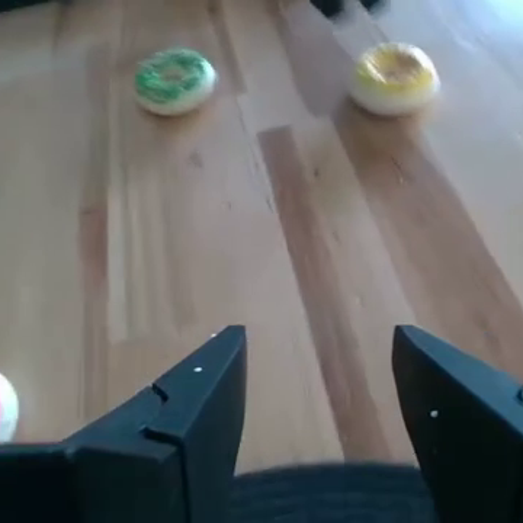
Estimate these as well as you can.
**Looking at this photo's reflection in a mirror, which side of the picture is the green-frosted donut on, left or right? Answer in JSON.**
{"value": "right"}

**Suppose the picture were reflected as in a mirror. Where would the gripper sit relative to the green-frosted donut, left or right? Answer in JSON.**
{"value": "left"}

